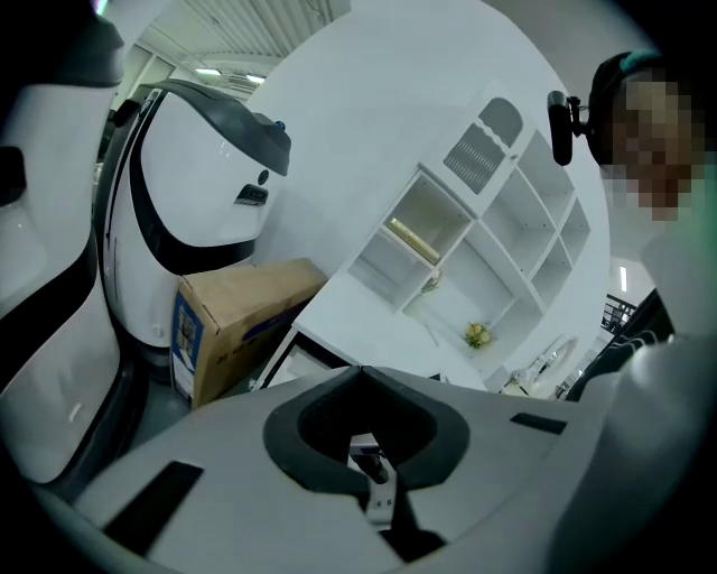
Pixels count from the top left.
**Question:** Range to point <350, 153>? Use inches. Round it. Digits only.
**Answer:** 29

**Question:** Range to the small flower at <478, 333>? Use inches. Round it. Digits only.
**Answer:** 36

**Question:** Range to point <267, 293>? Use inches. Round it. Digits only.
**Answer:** 17

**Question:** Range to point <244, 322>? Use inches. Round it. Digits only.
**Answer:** 13

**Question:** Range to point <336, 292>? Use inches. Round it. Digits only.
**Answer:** 21

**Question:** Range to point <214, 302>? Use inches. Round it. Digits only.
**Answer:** 11

